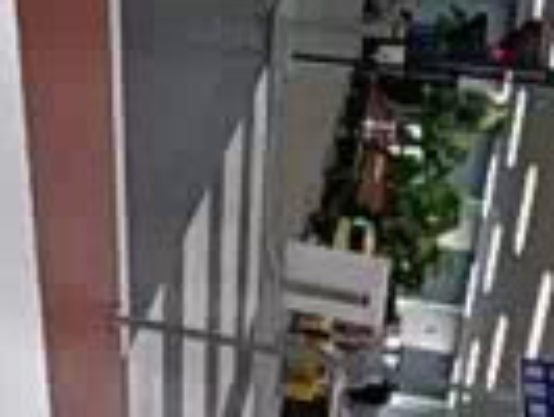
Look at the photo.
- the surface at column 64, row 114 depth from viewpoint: 9.3 ft
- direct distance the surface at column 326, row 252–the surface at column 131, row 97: 15.5 ft
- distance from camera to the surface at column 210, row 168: 17.6 ft
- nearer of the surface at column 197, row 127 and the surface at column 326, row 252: the surface at column 197, row 127
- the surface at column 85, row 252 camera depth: 10.7 ft
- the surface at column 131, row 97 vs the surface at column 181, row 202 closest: the surface at column 131, row 97
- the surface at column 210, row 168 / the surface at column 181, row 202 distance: 2.2 ft
